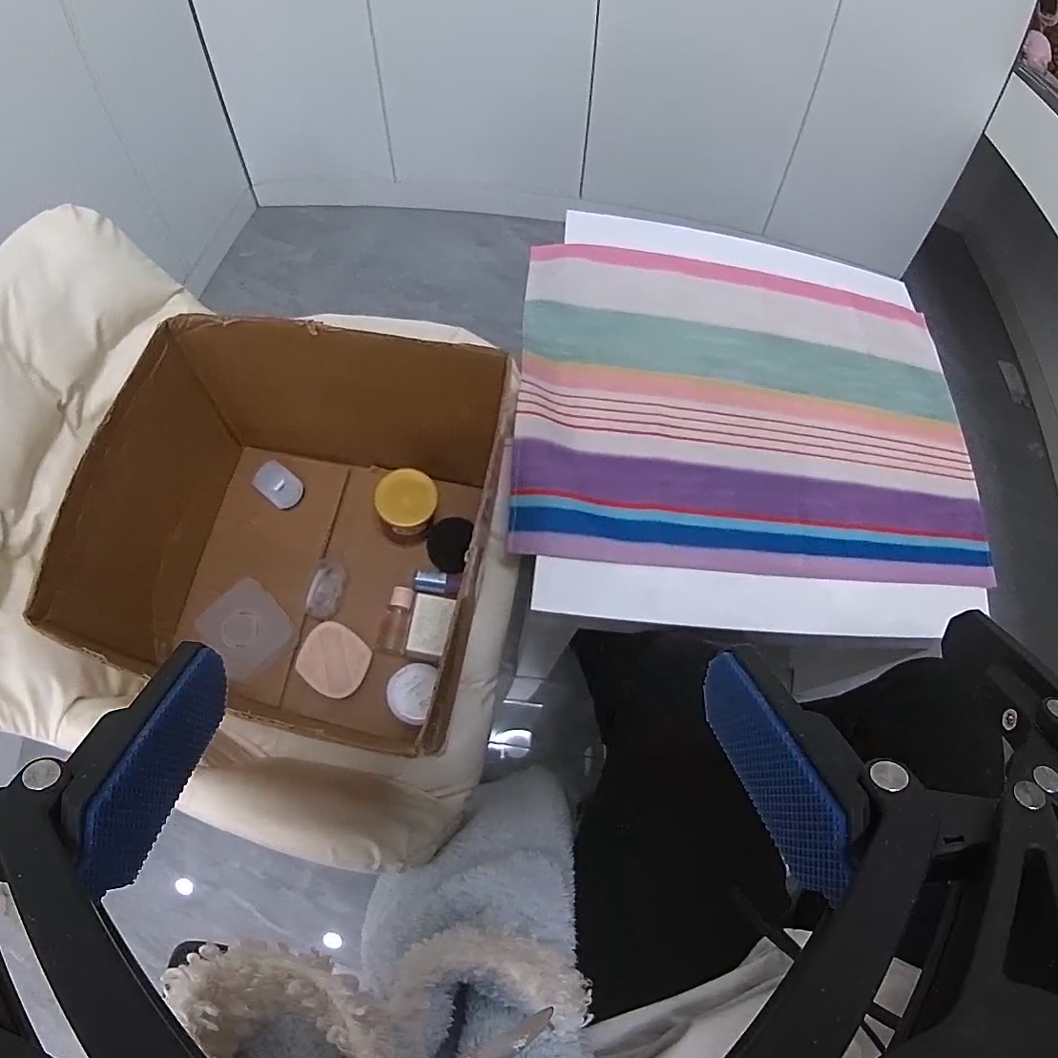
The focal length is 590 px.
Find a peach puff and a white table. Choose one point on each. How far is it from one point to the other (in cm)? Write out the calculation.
Peach puff: at (335, 657), depth ≈ 50.2 cm
White table: at (707, 608), depth ≈ 49.0 cm
Gap across the image ≈ 33.8 cm
Depth gap = 50.2 - 49.0 = 1.2 cm
Total distance = √(gap across the image² + depth gap²) = √(33.8² + 1.2²) = 33.8 cm
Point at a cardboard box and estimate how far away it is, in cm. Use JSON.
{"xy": [106, 498], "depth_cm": 41.1}
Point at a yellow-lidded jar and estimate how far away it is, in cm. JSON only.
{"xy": [406, 498], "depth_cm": 52.1}
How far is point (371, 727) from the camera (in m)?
0.486
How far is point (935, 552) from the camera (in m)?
0.493
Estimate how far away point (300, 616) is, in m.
0.530
